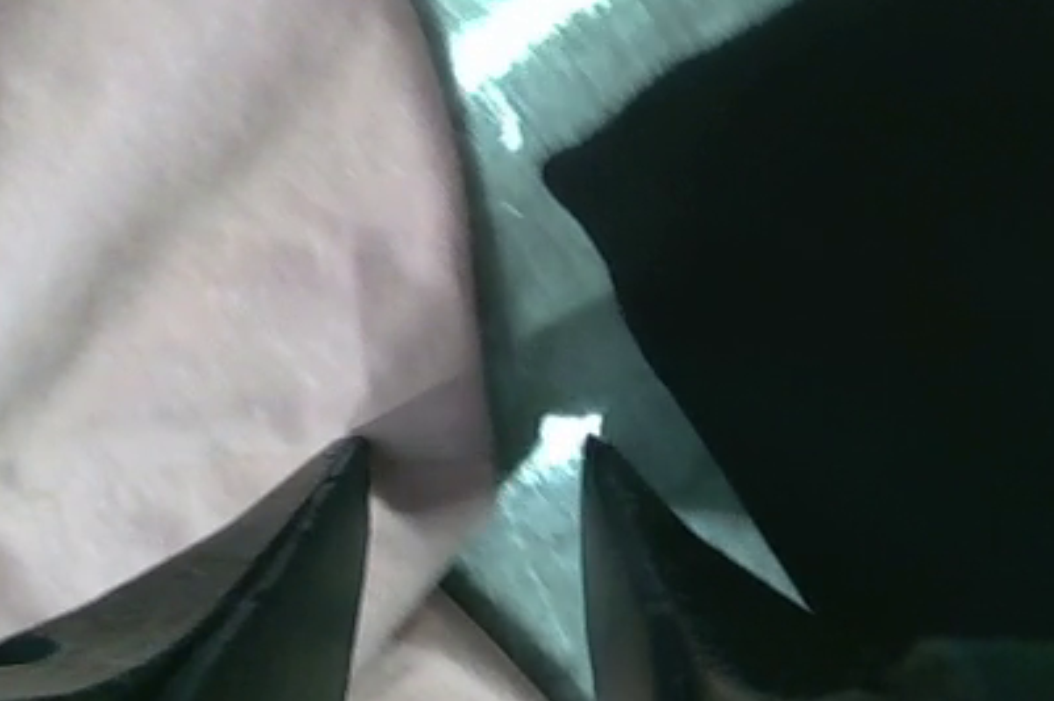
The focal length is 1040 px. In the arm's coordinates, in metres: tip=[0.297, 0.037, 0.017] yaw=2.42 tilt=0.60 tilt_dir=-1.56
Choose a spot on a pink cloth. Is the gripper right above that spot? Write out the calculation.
Pink cloth: pixel (56, 213)
Spot straight below the gripper: (496, 439)
Gap right in the picture: about -0.084 m
Gap up in the picture: about 0.025 m
Picture right, in the arm's axes = (cos(yaw), sin(yaw)) = (cos(2.42), sin(2.42)) = (-0.751, 0.661)
Picture up, in the arm's axes = (-sin(yaw), cos(yaw)) = (-0.661, -0.751)
Move = gap right * picture right + gap up * picture up = -0.084 * (-0.751, 0.661) + 0.025 * (-0.661, -0.751) = (0.047, -0.074) m
Goal = tip + move = (0.297, 0.037) + (0.047, -0.074) = (0.344, -0.037) m
Distance to move = sqrt(0.047^2 + (-0.074)^2) = 0.088 m
Lined up (within 0.02 m)? 0.088 >= 0.02, so no
